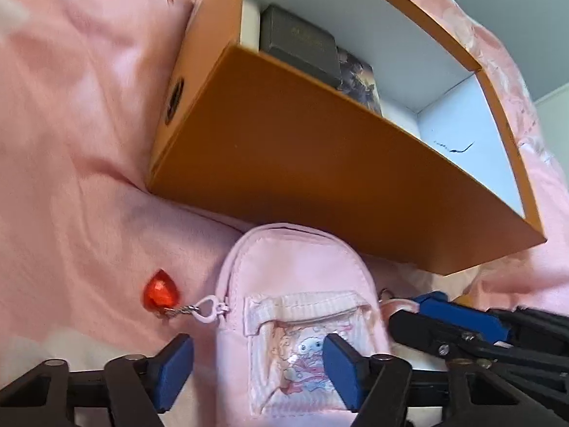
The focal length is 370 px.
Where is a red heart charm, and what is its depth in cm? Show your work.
Position in the image: (160, 296)
Endpoints: (146, 309), (173, 282)
Apparent size = √((173 − 146)² + (309 − 282)²) = 38 px
Physical size ≈ 1.8 cm
Distance = focal length × physical size / apparent size = 370 × 1.8 / 38 = 17.5 cm
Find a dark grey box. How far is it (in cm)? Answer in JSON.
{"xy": [295, 41], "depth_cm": 24.5}
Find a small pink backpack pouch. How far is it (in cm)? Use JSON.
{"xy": [290, 284], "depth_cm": 16.3}
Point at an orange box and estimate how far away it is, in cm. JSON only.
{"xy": [427, 184], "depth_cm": 16.2}
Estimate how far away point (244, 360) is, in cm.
13.9
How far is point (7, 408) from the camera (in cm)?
6.3
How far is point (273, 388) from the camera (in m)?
0.136
